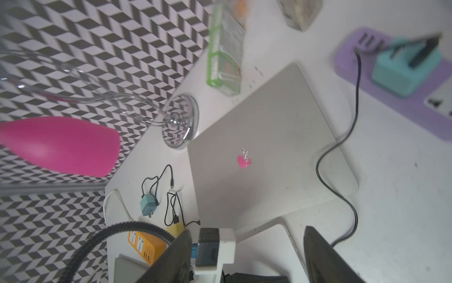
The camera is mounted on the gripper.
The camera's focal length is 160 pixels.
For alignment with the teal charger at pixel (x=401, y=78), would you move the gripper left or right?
right
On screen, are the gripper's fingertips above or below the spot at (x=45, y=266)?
above
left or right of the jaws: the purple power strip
right
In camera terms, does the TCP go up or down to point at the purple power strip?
up
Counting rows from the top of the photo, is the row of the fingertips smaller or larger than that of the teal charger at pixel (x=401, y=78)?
larger
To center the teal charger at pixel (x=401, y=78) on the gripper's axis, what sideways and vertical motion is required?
right by 0.15 meters; up by 0.08 meters
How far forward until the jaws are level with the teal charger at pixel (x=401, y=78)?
0.10 meters
